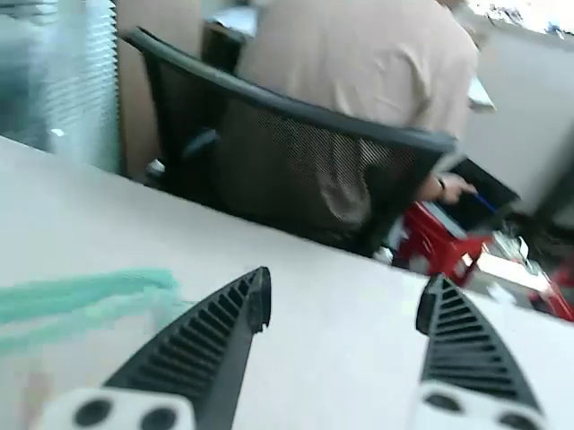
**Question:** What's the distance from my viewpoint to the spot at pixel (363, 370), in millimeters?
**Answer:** 419

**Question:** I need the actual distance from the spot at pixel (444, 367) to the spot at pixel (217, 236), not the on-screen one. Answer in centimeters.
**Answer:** 45.8

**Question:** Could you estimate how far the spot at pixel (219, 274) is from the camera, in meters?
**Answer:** 0.475

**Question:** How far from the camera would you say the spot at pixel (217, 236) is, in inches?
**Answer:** 20.8

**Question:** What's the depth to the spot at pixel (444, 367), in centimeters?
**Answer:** 9.0

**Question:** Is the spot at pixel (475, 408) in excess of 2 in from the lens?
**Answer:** Yes.

